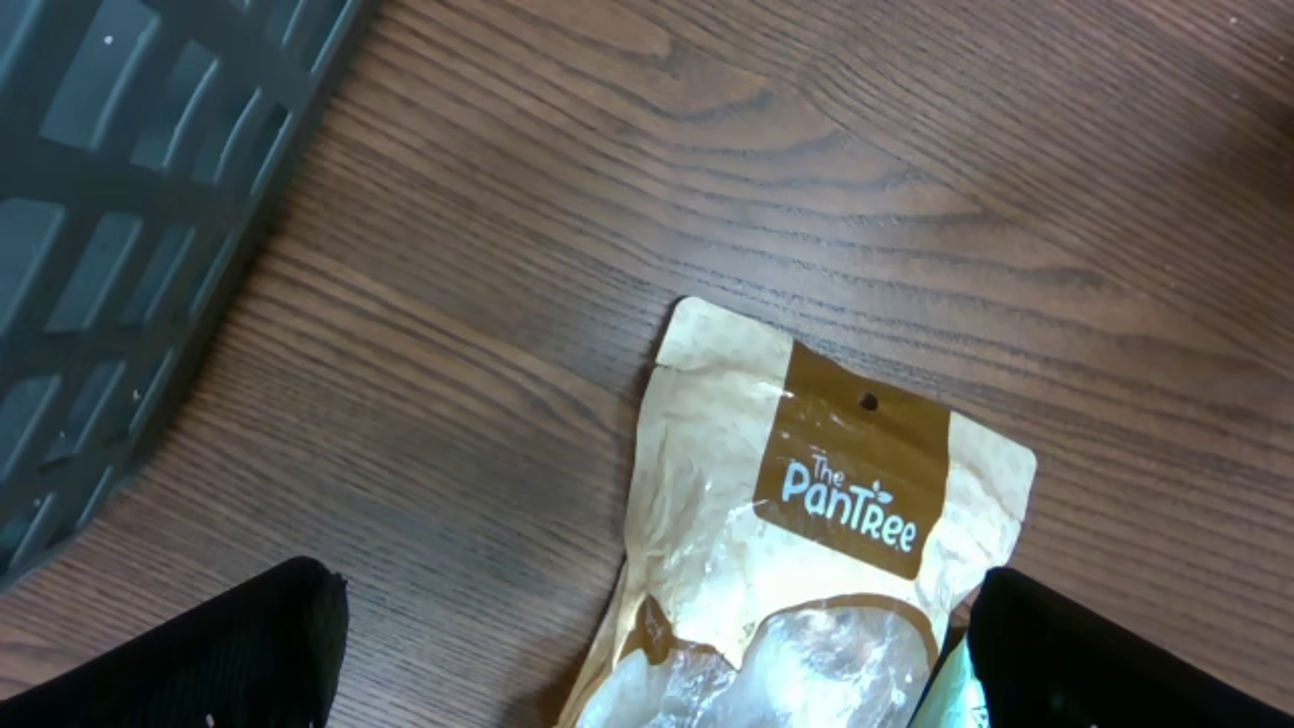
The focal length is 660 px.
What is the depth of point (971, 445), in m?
0.245
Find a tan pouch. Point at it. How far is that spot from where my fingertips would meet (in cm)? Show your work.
Where the fingertips would meet: pixel (641, 598), depth: about 9.5 cm
Tan pouch: pixel (829, 498), depth: about 21.6 cm
Forward = object depth - fingertip depth = 21.6 - 9.5 = 12.1 cm
Right of the fingertips: about 6.1 cm
Down from the fingertips: about 1.0 cm
Straight-line distance = sqrt(forward^2 + right^2 + down^2) = sqrt(12.1^2 + 6.1^2 + 1.0^2) = 13.6 cm
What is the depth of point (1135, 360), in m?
0.255
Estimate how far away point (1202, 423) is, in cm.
26.0
